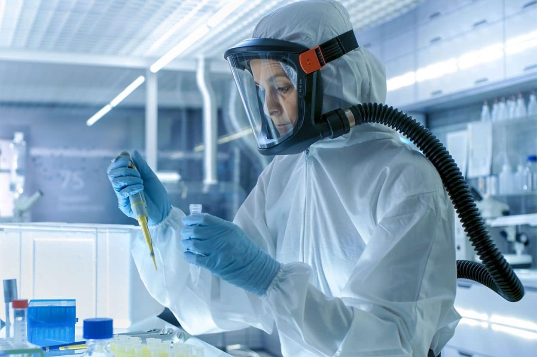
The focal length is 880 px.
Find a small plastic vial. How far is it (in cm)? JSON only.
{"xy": [19, 322], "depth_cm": 137.8}
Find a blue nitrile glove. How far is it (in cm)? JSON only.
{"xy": [227, 252], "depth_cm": 142.5}
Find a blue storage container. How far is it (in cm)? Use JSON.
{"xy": [51, 321], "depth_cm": 164.7}
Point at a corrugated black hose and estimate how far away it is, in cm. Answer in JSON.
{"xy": [455, 189], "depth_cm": 158.8}
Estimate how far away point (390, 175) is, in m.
1.569
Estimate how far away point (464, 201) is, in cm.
159.2
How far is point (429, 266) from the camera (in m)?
1.482
